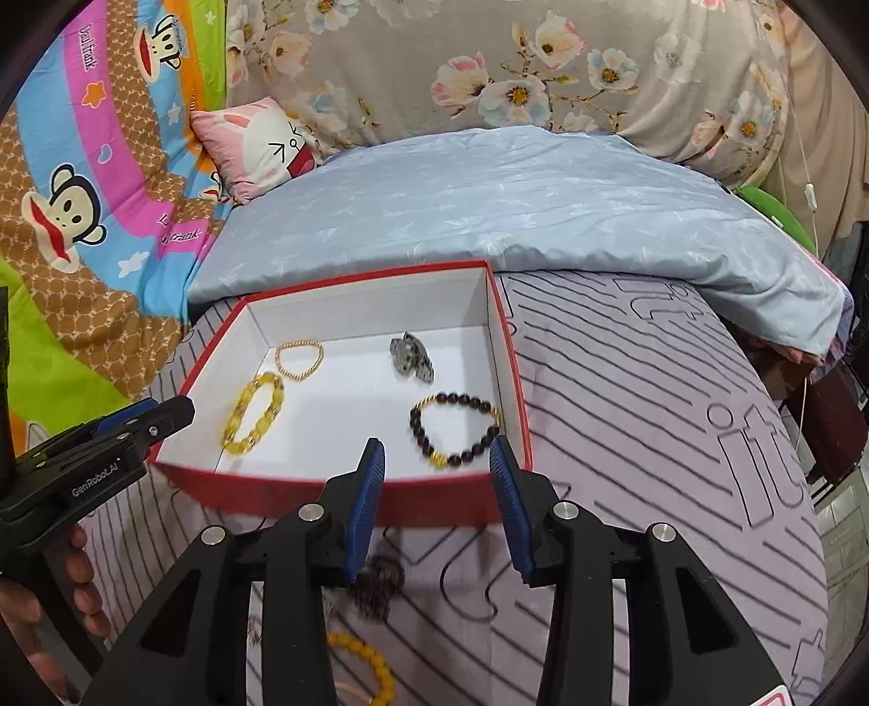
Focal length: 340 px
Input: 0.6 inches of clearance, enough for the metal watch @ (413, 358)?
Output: no
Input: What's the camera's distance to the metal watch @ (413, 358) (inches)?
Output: I'd say 10.3 inches.
